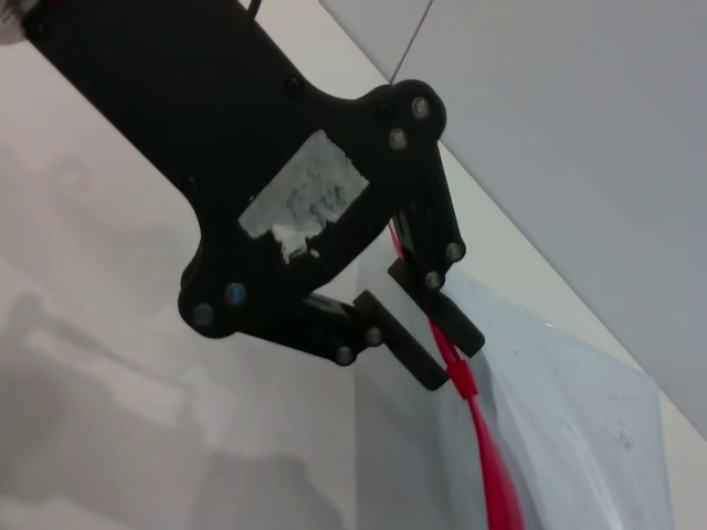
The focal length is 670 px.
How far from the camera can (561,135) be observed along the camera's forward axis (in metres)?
0.45

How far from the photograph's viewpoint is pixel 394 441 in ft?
1.03

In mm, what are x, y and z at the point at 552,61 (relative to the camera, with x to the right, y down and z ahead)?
(125, -134, 439)

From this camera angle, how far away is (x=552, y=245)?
47.1 cm

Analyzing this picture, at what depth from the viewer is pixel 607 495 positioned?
1.125ft

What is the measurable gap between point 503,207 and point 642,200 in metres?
0.11

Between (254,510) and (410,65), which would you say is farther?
(410,65)

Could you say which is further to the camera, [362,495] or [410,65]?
[410,65]

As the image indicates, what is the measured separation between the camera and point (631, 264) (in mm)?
426

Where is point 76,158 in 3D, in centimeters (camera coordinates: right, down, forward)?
(-15.0, -5.7, 35.6)

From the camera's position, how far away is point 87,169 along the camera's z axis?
0.35 meters

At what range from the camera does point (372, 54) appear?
0.58 m

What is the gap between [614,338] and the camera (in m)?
0.45

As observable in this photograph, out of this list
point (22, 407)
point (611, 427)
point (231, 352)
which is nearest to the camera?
point (22, 407)

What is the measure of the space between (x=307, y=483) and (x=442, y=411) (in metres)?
0.09

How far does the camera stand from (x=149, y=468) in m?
0.26

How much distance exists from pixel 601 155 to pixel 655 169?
37 millimetres

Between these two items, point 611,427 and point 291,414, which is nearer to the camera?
point 291,414

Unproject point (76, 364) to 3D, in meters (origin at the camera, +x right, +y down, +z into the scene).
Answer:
(-0.116, 0.040, 0.275)

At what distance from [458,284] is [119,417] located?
222mm

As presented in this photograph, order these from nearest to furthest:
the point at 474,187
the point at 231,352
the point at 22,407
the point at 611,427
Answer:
the point at 22,407 → the point at 231,352 → the point at 611,427 → the point at 474,187

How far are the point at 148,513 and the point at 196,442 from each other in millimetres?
34

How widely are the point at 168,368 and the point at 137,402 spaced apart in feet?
0.07
